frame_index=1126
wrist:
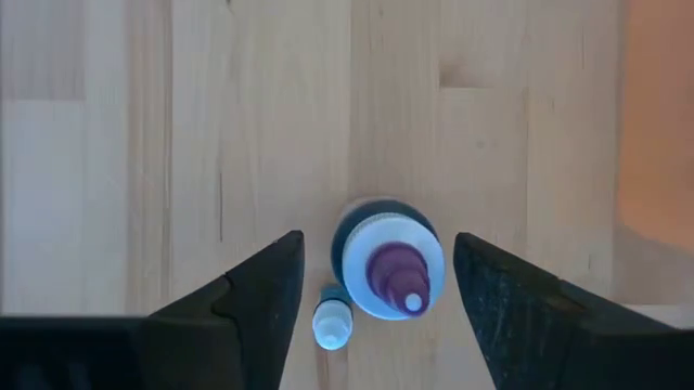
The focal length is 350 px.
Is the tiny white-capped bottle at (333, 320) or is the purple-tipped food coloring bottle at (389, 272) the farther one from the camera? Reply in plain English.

Probably the tiny white-capped bottle.

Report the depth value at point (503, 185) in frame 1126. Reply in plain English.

Close to 0.186 m.

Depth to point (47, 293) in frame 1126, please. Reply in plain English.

Roughly 0.184 m from the viewpoint.

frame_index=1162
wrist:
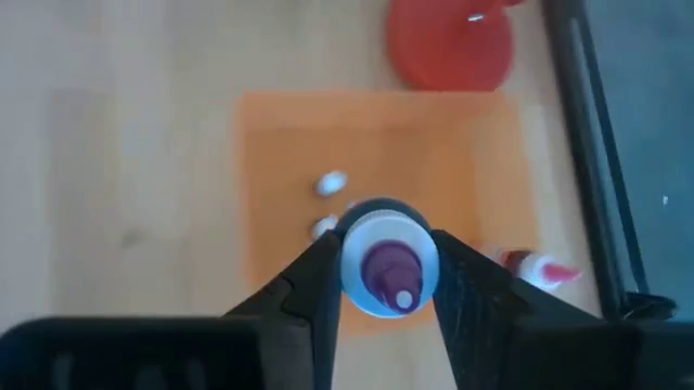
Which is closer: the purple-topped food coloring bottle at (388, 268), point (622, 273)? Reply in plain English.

the purple-topped food coloring bottle at (388, 268)

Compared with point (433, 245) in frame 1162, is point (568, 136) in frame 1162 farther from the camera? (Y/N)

Y

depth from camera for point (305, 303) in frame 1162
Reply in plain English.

Maybe 0.065 m.

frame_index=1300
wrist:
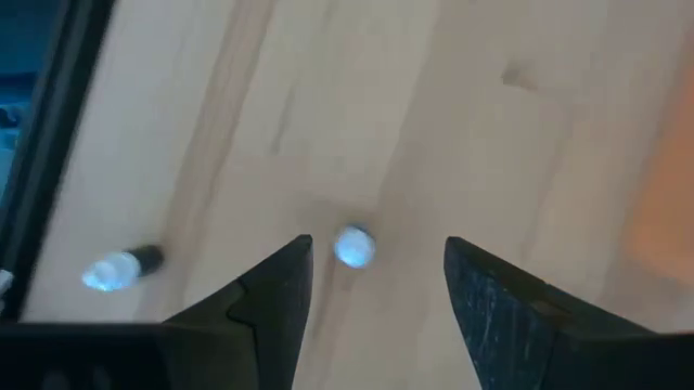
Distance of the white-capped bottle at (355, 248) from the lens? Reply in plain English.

It's 0.170 m away.

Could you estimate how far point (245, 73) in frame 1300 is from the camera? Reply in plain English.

Approximately 0.207 m.

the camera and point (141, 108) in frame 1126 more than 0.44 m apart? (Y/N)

N

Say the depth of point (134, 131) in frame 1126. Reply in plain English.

0.184 m or so.

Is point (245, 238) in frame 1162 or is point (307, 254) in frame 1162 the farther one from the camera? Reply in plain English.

Looks like point (245, 238) in frame 1162.

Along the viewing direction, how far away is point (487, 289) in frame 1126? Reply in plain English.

The depth is 0.086 m.

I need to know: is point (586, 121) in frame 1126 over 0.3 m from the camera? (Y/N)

N

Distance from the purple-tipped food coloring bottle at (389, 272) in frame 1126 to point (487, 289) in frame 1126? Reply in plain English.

It's about 0.024 m.

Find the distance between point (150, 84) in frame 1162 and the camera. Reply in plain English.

Looks like 0.296 m.

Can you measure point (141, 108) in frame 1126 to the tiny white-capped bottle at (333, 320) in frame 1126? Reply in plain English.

Straight line: 0.146 m.

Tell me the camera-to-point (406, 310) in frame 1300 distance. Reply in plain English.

Roughly 0.207 m.

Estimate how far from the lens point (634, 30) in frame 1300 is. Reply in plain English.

It's about 0.203 m away.

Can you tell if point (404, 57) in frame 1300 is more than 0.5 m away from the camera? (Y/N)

N

